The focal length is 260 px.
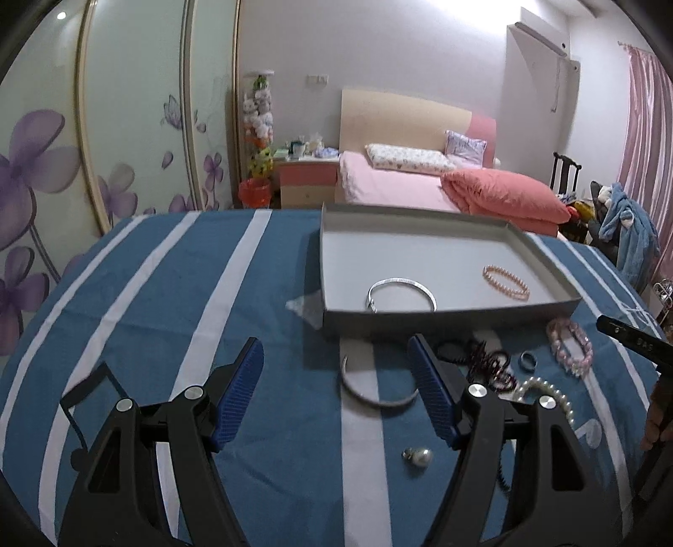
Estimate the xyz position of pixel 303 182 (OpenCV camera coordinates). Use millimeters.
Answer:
(-247, -685, 1874)

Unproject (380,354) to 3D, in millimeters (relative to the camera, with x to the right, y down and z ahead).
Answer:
(36, 66, 201)

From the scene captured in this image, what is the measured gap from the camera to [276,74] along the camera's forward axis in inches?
63.22

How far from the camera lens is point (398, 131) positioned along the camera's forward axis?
1894mm

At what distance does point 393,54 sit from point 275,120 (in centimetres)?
115.2

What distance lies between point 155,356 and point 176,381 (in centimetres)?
3.6

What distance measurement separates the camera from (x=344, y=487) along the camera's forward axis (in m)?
0.12

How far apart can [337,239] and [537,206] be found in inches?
50.78

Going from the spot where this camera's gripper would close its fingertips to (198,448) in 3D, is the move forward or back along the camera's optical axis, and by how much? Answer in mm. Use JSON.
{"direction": "back", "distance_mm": 83}

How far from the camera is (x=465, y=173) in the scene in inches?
48.33

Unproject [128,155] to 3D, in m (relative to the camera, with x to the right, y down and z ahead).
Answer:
(-0.820, -0.466, 0.697)

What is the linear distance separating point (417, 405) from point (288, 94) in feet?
7.35

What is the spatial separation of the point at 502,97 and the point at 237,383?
112.86 inches

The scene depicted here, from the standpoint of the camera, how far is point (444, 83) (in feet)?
5.45

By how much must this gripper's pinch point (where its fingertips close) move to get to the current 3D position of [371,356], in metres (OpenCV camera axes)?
(0.028, 0.032, 0.069)

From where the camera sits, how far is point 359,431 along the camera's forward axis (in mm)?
149

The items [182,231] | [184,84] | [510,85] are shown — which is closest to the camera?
[182,231]

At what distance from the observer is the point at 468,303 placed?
0.25 metres

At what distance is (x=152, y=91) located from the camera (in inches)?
28.10

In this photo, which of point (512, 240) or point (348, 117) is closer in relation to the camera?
point (512, 240)

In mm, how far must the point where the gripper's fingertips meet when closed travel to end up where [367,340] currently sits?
89

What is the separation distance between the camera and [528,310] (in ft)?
0.68

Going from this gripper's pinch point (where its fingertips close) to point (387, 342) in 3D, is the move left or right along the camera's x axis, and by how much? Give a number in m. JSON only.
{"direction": "right", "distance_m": 0.043}

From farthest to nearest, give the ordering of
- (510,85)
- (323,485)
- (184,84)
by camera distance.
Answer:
(510,85) > (184,84) > (323,485)

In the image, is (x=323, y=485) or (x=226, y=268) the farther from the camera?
(x=226, y=268)

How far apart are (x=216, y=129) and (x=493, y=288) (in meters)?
1.88

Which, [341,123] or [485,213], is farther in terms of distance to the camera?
[341,123]
